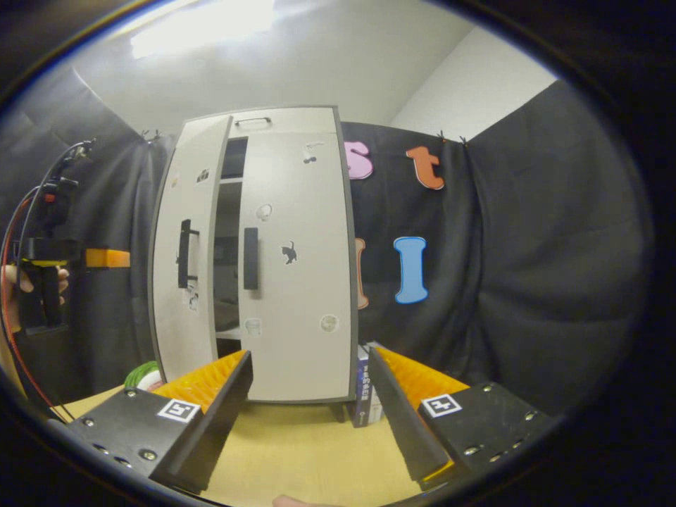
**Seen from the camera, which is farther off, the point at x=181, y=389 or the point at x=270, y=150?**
Ranking the point at x=181, y=389 and the point at x=270, y=150 by depth, the farther comes out as the point at x=270, y=150.

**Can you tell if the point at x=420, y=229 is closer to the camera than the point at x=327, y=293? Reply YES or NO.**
NO.

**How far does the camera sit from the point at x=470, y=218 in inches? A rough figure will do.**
Looking through the camera, the point at x=470, y=218 is about 39 inches away.

